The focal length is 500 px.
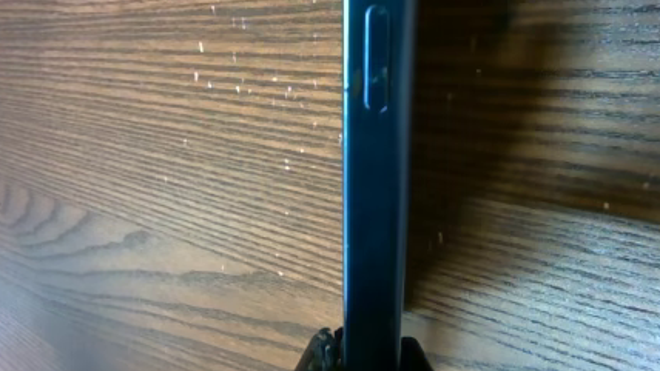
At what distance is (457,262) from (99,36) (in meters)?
0.163

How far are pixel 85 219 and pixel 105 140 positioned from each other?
0.060 metres

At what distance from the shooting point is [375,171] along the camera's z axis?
6.4cm

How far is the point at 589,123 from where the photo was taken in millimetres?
98

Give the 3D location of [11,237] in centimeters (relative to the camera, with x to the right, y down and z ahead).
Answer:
(-20.4, 3.4, 34.6)

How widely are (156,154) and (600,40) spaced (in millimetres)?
165

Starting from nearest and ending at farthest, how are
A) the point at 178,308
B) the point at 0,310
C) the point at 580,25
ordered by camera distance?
the point at 580,25, the point at 178,308, the point at 0,310

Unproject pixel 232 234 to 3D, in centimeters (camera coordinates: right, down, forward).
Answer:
(-3.5, 1.8, 18.9)

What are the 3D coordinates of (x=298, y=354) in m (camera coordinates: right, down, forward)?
(-0.011, 0.063, 0.188)

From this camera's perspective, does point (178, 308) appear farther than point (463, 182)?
Yes

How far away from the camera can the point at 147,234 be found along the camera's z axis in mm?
230

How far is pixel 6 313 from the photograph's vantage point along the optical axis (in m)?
0.411

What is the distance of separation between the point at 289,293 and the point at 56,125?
0.151m

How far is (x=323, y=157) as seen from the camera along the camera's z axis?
14.8cm

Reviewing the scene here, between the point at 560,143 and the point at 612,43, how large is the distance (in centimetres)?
2.3

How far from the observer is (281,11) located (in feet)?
0.460

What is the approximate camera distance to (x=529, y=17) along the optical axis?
0.099 metres

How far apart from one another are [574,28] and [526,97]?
0.017 meters

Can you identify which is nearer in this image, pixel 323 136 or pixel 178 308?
pixel 323 136

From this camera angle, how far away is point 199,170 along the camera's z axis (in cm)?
18.9

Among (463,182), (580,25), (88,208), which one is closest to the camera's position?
(580,25)

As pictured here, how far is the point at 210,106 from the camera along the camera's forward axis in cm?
17.3
